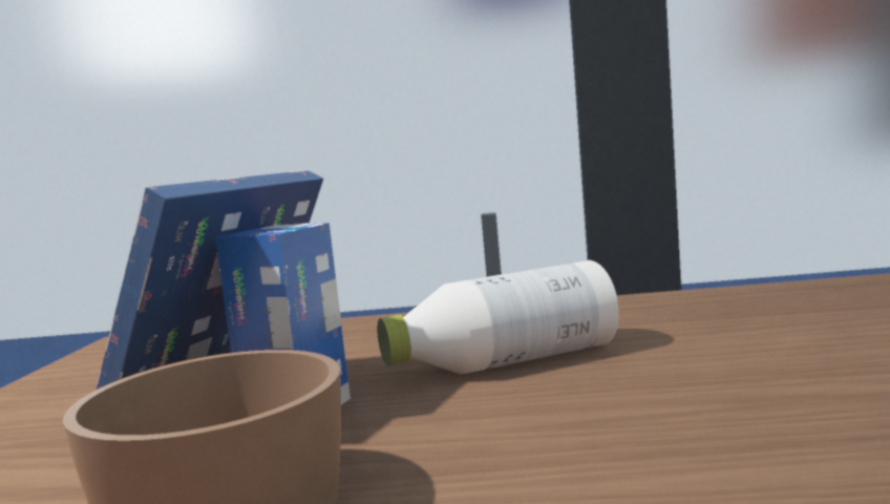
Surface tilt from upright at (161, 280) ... 29 degrees
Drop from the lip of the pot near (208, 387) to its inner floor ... 2 inches
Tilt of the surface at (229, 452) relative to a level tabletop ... 85 degrees
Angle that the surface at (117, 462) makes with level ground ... 85 degrees
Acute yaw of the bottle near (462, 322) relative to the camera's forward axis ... 70 degrees
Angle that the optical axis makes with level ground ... 8 degrees
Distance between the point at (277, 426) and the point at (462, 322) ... 7 inches
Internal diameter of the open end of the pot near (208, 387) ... 4 inches
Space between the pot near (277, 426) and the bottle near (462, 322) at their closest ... 4 inches
